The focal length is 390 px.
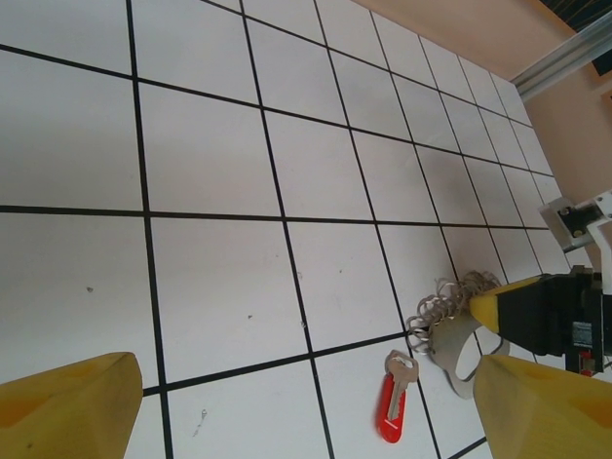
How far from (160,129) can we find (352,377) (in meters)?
0.22

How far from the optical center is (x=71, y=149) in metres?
0.22

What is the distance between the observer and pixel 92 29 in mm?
255

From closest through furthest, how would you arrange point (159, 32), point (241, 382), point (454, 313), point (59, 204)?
point (59, 204), point (241, 382), point (159, 32), point (454, 313)

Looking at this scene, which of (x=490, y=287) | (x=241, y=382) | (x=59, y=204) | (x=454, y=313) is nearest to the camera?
(x=59, y=204)

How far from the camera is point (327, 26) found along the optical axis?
42.5 cm

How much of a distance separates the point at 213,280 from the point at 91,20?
0.19 meters

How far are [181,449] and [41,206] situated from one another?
0.15m

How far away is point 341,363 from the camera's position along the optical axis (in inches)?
10.81

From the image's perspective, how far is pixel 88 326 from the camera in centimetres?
19.3

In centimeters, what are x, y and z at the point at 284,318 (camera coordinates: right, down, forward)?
(-1.5, 6.0, 26.0)

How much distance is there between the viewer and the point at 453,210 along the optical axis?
17.29 inches

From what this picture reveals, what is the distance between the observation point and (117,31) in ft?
0.87

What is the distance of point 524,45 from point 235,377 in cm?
75.2

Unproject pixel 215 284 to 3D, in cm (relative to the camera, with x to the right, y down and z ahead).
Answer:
(-5.7, 3.4, 24.1)

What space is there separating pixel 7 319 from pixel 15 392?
134 millimetres

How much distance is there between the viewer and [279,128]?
324 mm

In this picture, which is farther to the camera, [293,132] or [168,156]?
[293,132]

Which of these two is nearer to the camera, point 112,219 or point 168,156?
point 112,219

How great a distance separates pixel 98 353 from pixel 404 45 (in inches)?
20.16

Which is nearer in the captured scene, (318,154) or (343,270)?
(343,270)

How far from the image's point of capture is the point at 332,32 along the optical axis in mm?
427

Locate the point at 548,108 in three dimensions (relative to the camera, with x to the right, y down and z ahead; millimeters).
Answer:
(473, -236, 752)
